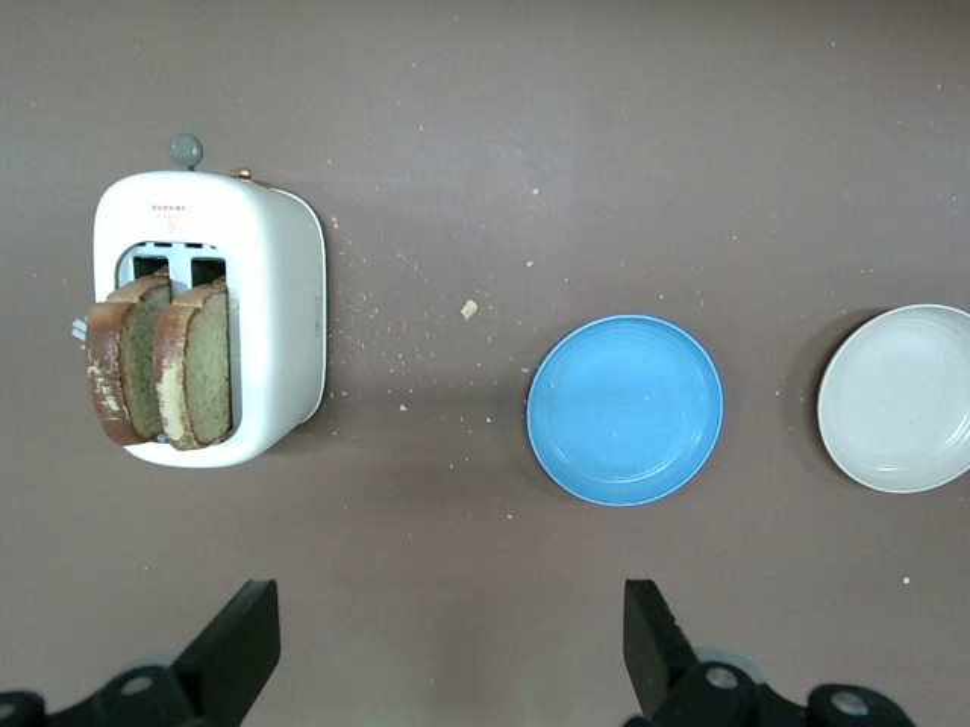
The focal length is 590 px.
depth at the slice at (x=118, y=321) = 14.5 inches
estimated 3D distance, the slice at (x=118, y=321) to the blue plate at (x=625, y=415) = 17.8 inches
the blue plate at (x=625, y=415) span across = 7.8 inches
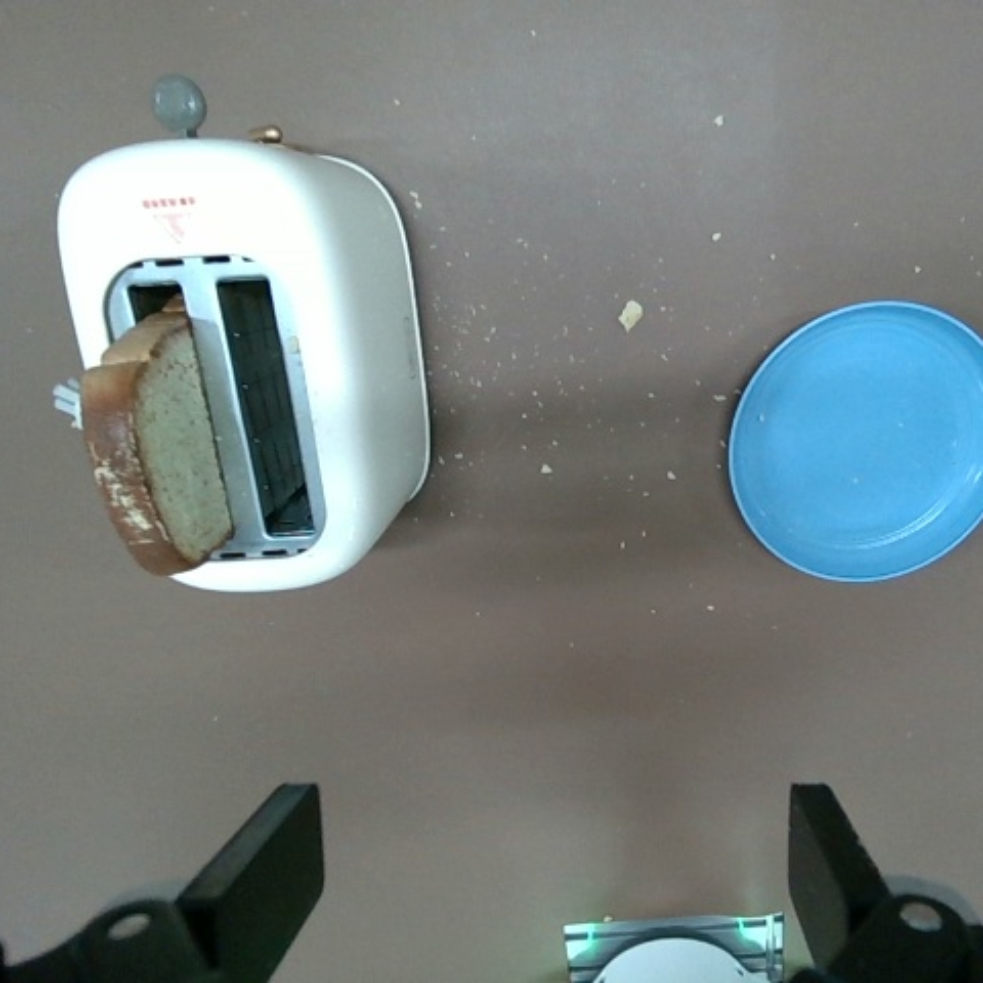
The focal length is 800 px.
depth at the toaster at (x=277, y=240) = 14.3 inches
estimated 3D distance, the toaster at (x=277, y=240) to the slice at (x=148, y=431) = 4.1 inches
